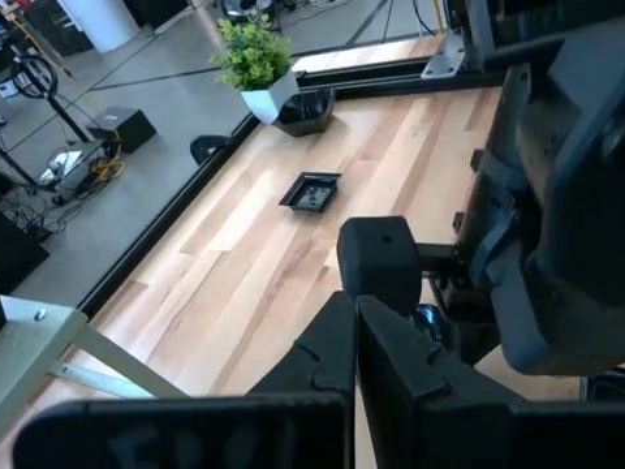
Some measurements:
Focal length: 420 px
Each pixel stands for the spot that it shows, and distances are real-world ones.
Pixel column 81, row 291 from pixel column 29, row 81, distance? 178 cm
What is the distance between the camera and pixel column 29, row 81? 300 cm
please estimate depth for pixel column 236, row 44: 62 cm
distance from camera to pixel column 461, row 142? 50 cm
